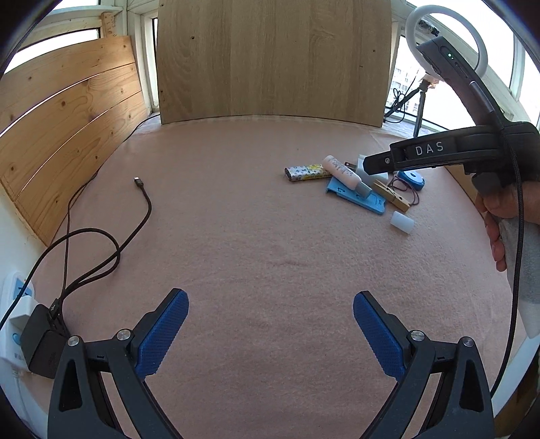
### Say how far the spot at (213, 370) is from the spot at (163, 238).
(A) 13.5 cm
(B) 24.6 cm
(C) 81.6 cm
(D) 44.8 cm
(A) 13.5 cm

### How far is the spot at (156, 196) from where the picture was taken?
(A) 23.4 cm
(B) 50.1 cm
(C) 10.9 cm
(A) 23.4 cm

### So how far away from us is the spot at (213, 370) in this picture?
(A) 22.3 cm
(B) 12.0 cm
(B) 12.0 cm

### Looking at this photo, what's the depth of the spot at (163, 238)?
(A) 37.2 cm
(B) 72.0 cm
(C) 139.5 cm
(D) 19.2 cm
(D) 19.2 cm

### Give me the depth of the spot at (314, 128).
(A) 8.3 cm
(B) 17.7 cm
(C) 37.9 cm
(C) 37.9 cm

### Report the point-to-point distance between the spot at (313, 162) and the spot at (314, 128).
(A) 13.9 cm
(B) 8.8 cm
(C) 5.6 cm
(A) 13.9 cm

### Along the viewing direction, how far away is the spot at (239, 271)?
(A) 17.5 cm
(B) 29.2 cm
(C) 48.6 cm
(A) 17.5 cm

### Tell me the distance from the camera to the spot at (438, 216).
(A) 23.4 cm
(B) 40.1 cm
(A) 23.4 cm

